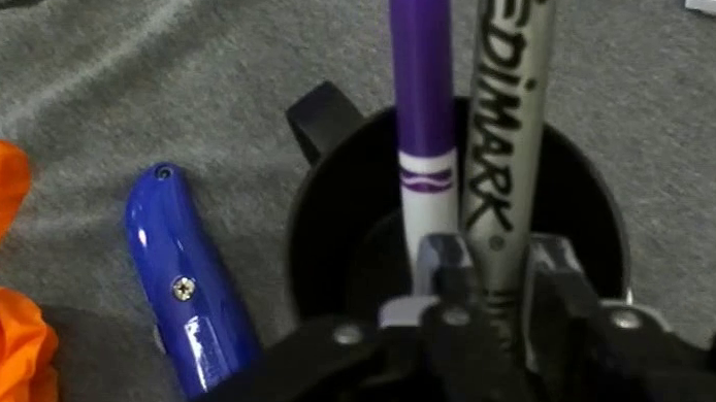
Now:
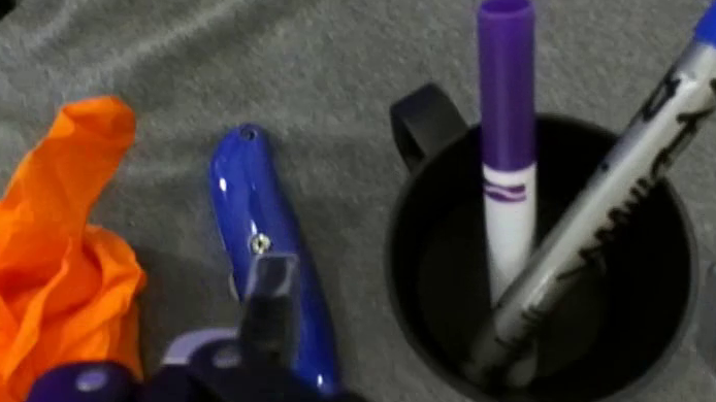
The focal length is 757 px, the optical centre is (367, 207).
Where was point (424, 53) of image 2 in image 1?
[342, 72]
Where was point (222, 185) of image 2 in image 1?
[139, 229]
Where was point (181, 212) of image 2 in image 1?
[97, 265]
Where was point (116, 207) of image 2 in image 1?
[26, 266]
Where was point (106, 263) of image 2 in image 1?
[8, 324]
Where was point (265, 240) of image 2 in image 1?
[189, 284]
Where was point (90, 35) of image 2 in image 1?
out of view
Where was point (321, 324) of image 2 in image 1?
hidden
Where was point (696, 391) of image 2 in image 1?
hidden
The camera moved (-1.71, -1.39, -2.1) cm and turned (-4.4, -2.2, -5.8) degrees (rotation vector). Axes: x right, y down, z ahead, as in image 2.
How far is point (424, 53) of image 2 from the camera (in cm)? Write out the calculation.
In image 1: (342, 72)
Lens distortion: small
Corrected for the turn = (342, 72) rotated by (4.4, 2.2, 5.8) degrees = (388, 11)
Parallax in y = 11 - 53 = -42 px
Pixels from centre = 11 - 207 = -196 px
Depth = (focal length · move down - pixels from centre · move ahead) / parallax = (757 · (-1.39) - (-196) · (-2.1)) / (-42) = (-1052.23 - 411.6) / (-42) = -1463.83 / (-42) = 34.9 cm
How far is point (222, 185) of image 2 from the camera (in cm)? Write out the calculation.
In image 1: (139, 229)
Lens distortion: small
Corrected for the turn = (139, 229) rotated by (4.4, 2.2, 5.8) degrees = (172, 149)
Parallax in x = 172 - 222 = -50 px
Pixels from centre = 172 - 367 = -195 px
Depth = (focal length · move right - pixels from centre · move ahead) / parallax = (757 · (-1.71) - (-195) · (-2.1)) / (-50) = (-1294.47 - 409.5) / (-50) = -1703.97 / (-50) = 34.1 cm
